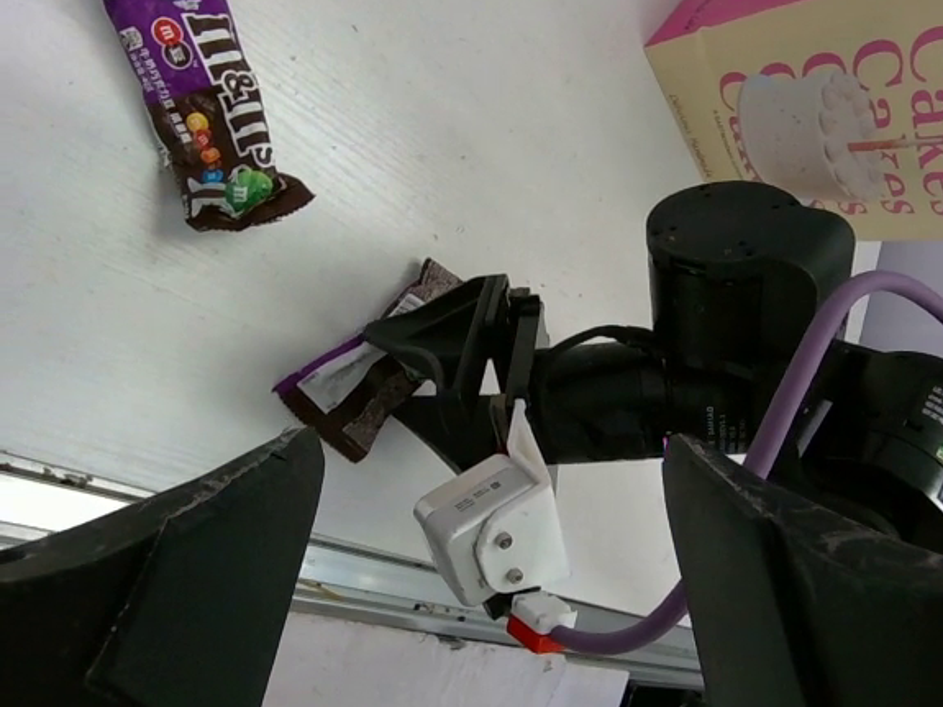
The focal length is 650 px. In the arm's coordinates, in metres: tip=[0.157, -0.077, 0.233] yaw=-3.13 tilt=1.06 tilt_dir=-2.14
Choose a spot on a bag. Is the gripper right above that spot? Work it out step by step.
Bag: at (883, 95)
Going straight down, the gripper lands at: (181, 383)
Error right in the picture: about 0.373 m
Error up in the picture: about 0.179 m
Picture right, in the arm's axes = (cos(yaw), sin(yaw)) = (cos(-3.13), sin(-3.13)) = (-1.000, -0.012)
Picture up, in the arm's axes = (-sin(yaw), cos(yaw)) = (0.012, -1.000)
Move = error right * picture right + error up * picture up = 0.373 * (-1.000, -0.012) + 0.179 * (0.012, -1.000) = (-0.371, -0.183) m
Goal = tip + move = (0.157, -0.077) + (-0.371, -0.183) = (-0.214, -0.260) m
Length of the move = sqrt((-0.371)^2 + (-0.183)^2) = 0.414 m
Lined up (within 0.02 m)? 0.414 >= 0.02, so no
